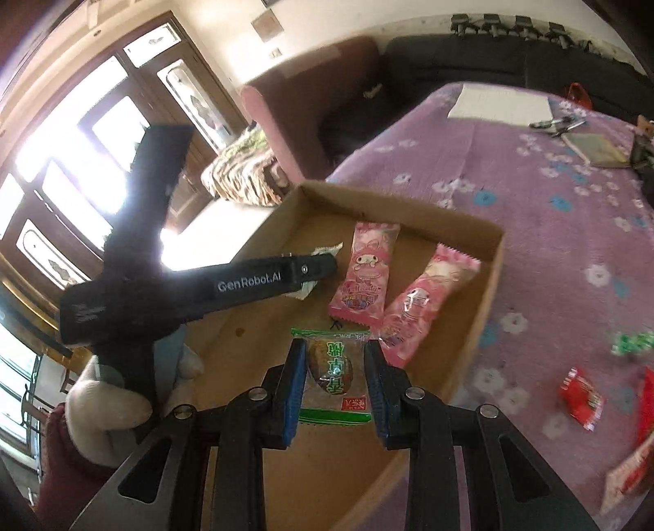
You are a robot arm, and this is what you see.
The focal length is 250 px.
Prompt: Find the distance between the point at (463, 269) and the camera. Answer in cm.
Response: About 15.6 cm from the camera.

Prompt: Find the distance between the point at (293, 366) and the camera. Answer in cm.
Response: About 9.5 cm from the camera.

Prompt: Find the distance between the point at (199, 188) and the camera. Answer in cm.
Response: About 250.2 cm from the camera.

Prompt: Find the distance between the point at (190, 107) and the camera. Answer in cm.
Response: About 203.1 cm from the camera.

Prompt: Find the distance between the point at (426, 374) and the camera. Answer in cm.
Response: About 14.4 cm from the camera.

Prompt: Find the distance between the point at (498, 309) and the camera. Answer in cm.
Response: About 15.1 cm from the camera.

